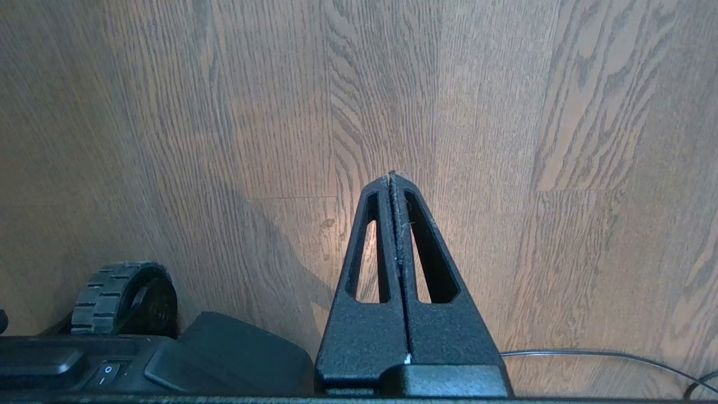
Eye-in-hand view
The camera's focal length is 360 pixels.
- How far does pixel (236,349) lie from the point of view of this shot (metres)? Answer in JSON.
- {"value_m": 0.473}
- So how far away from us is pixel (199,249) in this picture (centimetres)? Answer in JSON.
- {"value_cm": 51.7}
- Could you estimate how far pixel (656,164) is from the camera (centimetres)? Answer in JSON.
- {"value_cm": 44.5}
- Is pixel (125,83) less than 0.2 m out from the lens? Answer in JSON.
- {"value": false}
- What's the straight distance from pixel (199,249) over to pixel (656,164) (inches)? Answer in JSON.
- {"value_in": 24.2}
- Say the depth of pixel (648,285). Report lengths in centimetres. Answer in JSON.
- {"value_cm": 51.8}
